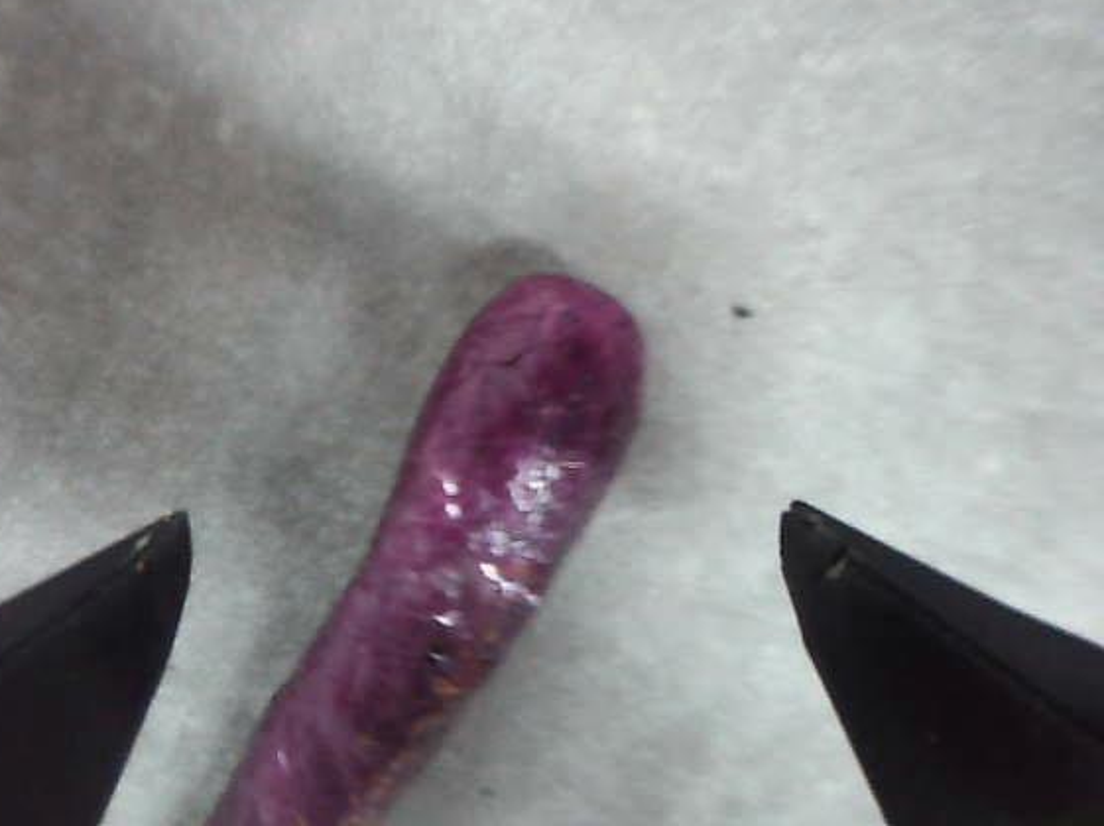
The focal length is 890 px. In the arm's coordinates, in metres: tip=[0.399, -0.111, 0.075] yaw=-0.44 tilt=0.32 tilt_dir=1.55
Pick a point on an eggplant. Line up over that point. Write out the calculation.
Eggplant: pixel (475, 553)
Spot straight below the gripper: (510, 495)
Error right in the image ≈ -0.006 m
Error up in the image ≈ -0.011 m
Image right, in the arm's axes = (cos(yaw), sin(yaw)) = (cos(-0.44), sin(-0.44)) = (0.905, -0.426)
Image up, in the arm's axes = (-sin(yaw), cos(yaw)) = (0.426, 0.905)
Move = error right × image right + error up × image up = -0.006 × (0.905, -0.426) + (-0.011) × (0.426, 0.905) = (-0.010, -0.007) m
New position = tip + move = (0.399, -0.111) + (-0.010, -0.007) = (0.389, -0.118) m
Length of the move = √((-0.010)² + (-0.007)²) = 0.012 m
Lined up before moving (within 0.02 m)? 0.012 < 0.02, so yes
